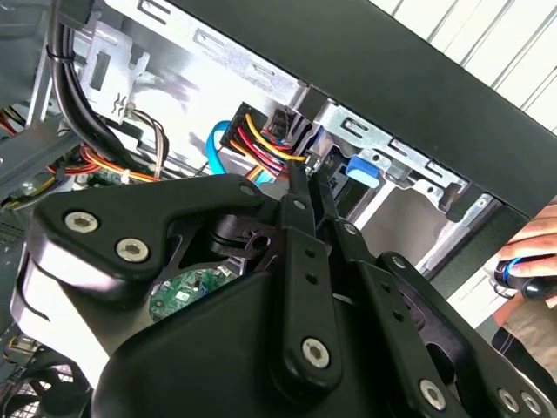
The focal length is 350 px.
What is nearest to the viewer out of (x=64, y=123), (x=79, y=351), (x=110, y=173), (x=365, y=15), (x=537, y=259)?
(x=79, y=351)

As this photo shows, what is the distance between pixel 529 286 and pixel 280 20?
0.40 meters

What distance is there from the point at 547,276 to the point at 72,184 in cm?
49.2

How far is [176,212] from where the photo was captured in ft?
0.29

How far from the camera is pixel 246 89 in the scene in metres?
0.30

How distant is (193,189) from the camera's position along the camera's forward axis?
0.327 ft

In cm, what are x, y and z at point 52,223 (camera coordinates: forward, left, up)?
(6.8, 4.5, -0.3)

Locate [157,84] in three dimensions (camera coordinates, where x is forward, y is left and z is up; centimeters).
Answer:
(29.9, 10.5, 10.8)

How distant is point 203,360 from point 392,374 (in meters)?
0.04

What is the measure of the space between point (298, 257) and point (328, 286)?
0.035 ft

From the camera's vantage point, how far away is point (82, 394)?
0.34 m

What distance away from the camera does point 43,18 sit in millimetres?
248

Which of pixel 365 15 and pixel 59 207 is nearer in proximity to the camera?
pixel 59 207

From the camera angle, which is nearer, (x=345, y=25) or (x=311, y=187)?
(x=345, y=25)

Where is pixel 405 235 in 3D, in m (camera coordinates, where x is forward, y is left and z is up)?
(0.240, -0.089, -0.020)

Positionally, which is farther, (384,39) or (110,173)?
(110,173)

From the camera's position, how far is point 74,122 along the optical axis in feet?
0.63

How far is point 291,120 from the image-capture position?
0.871ft

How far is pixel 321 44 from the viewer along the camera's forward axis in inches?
5.15

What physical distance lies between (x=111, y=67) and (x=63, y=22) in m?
0.12

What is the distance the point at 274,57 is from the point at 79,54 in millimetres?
199

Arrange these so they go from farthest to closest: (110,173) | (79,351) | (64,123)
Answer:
1. (110,173)
2. (64,123)
3. (79,351)

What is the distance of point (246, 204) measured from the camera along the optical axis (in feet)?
0.35
